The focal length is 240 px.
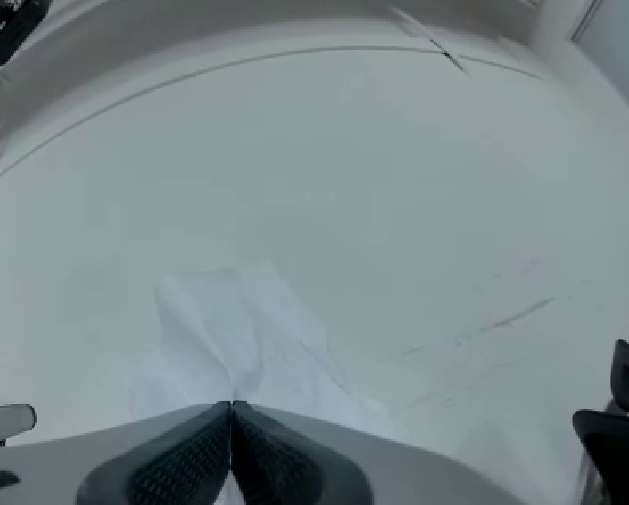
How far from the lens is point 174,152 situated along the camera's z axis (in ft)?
2.02

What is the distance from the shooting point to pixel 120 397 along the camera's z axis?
356mm

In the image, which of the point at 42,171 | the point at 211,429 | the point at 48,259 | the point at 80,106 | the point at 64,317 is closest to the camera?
the point at 211,429

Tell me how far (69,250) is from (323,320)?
0.73 metres

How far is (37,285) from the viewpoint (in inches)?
15.90

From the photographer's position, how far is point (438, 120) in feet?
2.53

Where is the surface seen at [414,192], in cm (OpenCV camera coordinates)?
(26.1, -15.4, 64.0)

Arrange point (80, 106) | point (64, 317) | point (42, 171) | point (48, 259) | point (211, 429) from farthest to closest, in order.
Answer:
point (80, 106), point (42, 171), point (48, 259), point (64, 317), point (211, 429)

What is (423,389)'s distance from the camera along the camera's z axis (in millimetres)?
466

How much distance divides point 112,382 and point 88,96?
128.9cm

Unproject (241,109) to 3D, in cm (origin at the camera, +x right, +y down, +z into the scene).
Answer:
(-20.5, -46.6, 70.3)

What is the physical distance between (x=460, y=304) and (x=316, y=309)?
1.104 ft

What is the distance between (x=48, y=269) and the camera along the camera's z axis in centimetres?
42.9

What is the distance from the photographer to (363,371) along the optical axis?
0.46 m

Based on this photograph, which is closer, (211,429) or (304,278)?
(211,429)

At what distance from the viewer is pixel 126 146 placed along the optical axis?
61.6cm

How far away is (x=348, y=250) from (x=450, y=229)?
28.0 cm

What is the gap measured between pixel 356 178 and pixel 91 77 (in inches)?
58.11

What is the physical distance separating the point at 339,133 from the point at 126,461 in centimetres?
77.6

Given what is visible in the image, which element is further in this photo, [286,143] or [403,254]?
[286,143]

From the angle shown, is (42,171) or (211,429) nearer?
(211,429)

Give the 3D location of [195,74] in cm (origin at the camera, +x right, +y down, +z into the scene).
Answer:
(-41.4, -73.0, 77.7)

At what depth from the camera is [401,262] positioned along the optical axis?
1.842 ft
